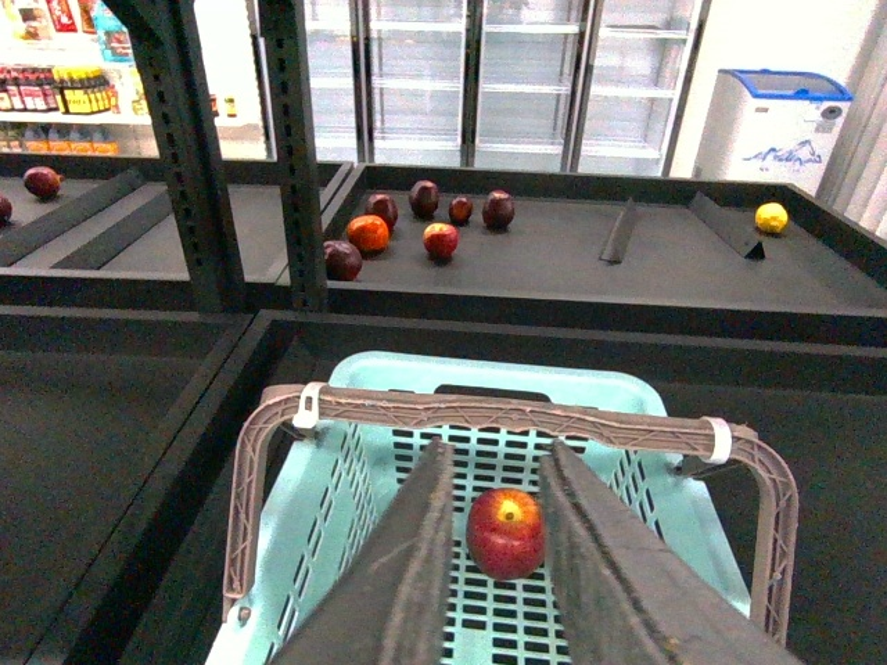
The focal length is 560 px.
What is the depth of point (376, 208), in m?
1.264
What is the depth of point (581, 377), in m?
0.509
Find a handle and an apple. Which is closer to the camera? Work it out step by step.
Handle: pixel (513, 410), depth ≈ 28.1 cm
Apple: pixel (506, 532), depth ≈ 44.5 cm
Comparison: 28.1 < 44.5
Closer to the camera: handle
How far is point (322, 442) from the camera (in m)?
0.416
